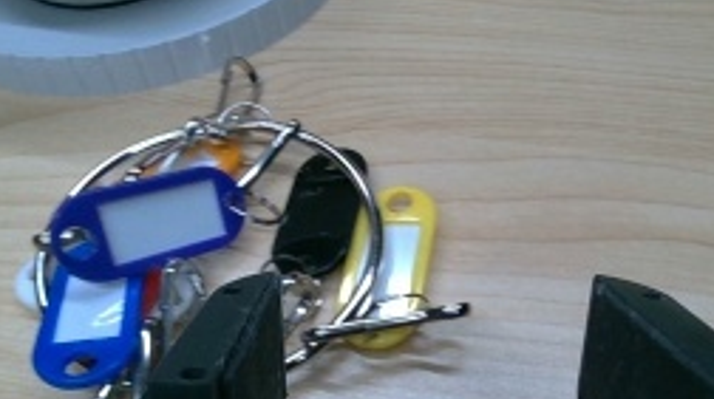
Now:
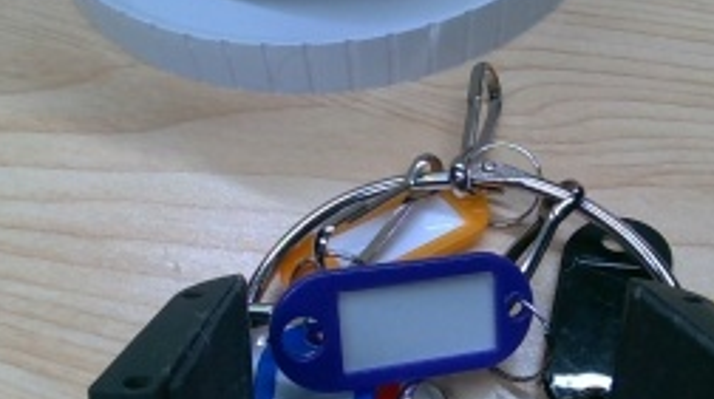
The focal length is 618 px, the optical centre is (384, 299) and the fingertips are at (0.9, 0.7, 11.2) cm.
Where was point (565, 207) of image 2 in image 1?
[284, 137]
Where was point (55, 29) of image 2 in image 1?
out of view
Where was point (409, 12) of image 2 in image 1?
[183, 27]
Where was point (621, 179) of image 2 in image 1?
[346, 127]
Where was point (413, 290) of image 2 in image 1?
[154, 198]
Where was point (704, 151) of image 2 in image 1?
[407, 103]
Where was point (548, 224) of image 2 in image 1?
[271, 151]
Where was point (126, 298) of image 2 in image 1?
out of view
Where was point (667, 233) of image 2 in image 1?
[370, 155]
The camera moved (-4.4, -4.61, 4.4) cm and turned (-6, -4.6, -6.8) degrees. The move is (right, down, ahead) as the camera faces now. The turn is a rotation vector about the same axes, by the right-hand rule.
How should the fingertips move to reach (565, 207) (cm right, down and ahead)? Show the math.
Match in image 1: (284, 137)
Lens distortion: small
With the camera's turn undone = (284, 137) rotated by (6, 4.6, 6.8) degrees = (356, 59)
Parallax in x = 356 - 565 = -209 px
Pixels from centre = 356 - 384 = -28 px
Depth = (focal length * move right - pixels from centre * move ahead) / parallax = (618 * (-4.4) - (-28) * 4.4) / (-209) = (-2719.2 - (-123.2)) / (-209) = -2596 / (-209) = 12.4 cm
Right of the camera = (x - centre x) * depth / focal length = (565 - 384) * 12.4 / 618 = 3.6 cm
Down from the camera = (y - centre y) * depth / focal length = (207 - 299) * 12.4 / 618 = -1.8 cm
Offset = (right, down, depth) - fingertips = (3.6, -1.8, 12.4) - (0.9, 0.7, 11.2) = (2.7, -2.5, 1.2) cm
Would closing now pinch that exact spot? no
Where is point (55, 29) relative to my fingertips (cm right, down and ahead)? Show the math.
Match in image 1: out of view, so can't triangulate
Depth by eye: about 17.3 cm
Right of the camera = (x - centre x) * depth / focal length = (55 - 384) * 17.3 / 618 = -9.2 cm
Down from the camera = (y - centre y) * depth / focal length = (29 - 299) * 17.3 / 618 = -7.6 cm
Offset = (right, down, depth) - fingertips = (-9.2, -7.6, 17.3) - (0.9, 0.7, 11.2) = (-10.1, -8.3, 6.1) cm
Would closing now pinch that exact spot? no
